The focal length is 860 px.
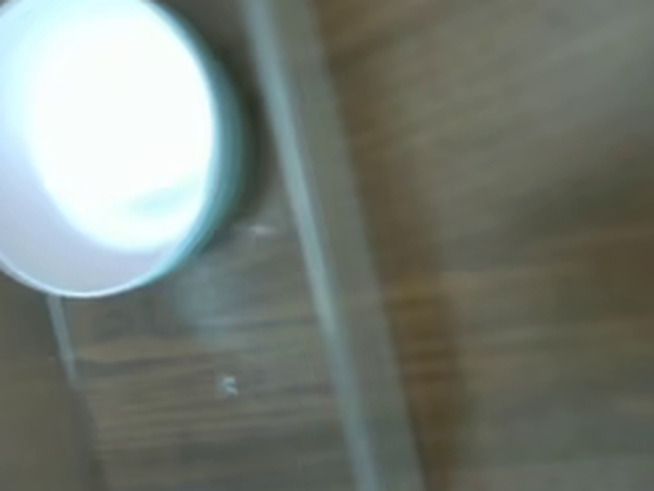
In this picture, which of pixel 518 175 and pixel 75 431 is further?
pixel 75 431

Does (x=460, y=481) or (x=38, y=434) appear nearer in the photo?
(x=460, y=481)

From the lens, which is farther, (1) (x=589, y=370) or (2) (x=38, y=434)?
(2) (x=38, y=434)

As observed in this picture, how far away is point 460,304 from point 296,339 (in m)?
0.074

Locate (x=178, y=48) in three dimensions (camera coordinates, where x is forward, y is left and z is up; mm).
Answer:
(307, 54, 71)

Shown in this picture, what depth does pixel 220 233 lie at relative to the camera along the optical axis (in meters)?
0.382

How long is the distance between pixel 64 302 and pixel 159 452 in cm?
8.6

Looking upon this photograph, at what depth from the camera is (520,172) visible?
0.340m

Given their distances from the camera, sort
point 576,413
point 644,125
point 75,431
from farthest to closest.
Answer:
point 75,431 > point 576,413 > point 644,125

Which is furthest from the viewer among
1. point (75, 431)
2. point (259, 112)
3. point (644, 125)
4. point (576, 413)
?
point (75, 431)

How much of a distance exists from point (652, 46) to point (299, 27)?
0.139 m

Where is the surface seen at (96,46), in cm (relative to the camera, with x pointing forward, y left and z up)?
(31.6, 8.7, 7.5)

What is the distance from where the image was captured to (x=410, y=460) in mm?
368

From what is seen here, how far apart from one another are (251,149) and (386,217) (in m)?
0.066

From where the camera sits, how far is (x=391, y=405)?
1.206 ft

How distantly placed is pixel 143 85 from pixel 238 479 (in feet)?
0.615

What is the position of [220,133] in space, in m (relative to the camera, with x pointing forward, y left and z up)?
(0.310, 0.039, 0.041)

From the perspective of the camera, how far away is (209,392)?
39.4 centimetres

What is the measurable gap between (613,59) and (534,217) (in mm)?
66

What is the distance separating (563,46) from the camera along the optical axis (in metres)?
0.330

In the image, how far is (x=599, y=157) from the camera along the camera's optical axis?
0.331 m

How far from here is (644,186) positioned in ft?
1.074

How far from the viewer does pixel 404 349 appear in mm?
364
